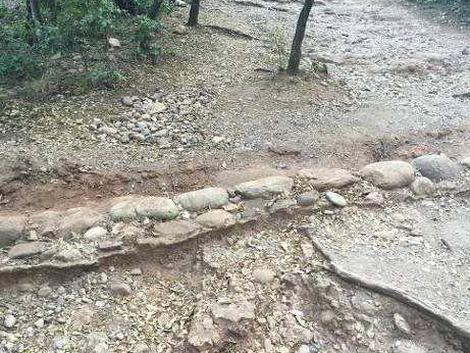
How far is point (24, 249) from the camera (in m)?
3.48
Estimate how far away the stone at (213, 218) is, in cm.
385.4
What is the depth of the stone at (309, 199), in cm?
409.8
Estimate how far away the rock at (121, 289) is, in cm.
341.2
